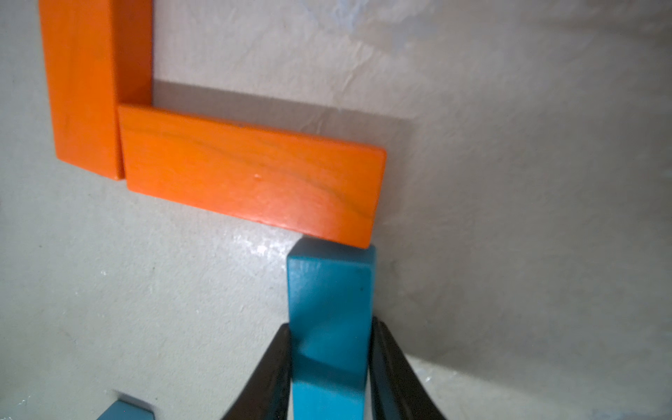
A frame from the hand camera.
(1) Where along the depth axis is the orange block near x=302, y=182, counting from the camera? (in centimetres) Write numbers in words.
Solution: Seven centimetres
(2) Measure the width of the orange block near x=302, y=182 from the image. (in centimetres) Write numbers in words.
Solution: Three centimetres
